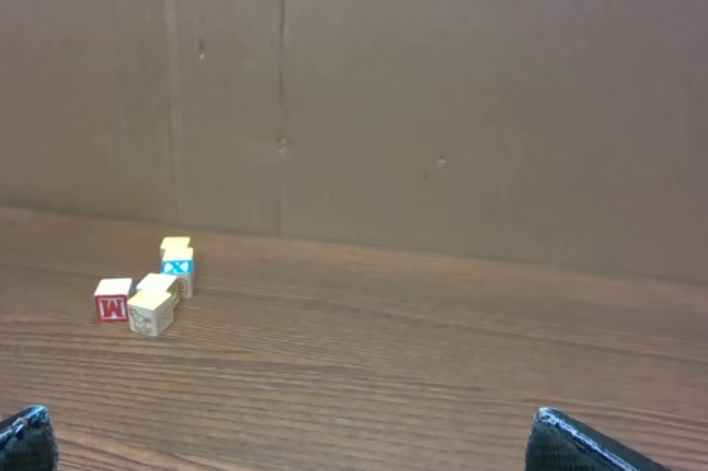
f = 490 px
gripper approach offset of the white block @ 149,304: 304 millimeters
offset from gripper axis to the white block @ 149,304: 125 millimeters to the left; 149 millimeters down
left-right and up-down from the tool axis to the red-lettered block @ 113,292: 164 millimeters to the left; 148 millimeters down
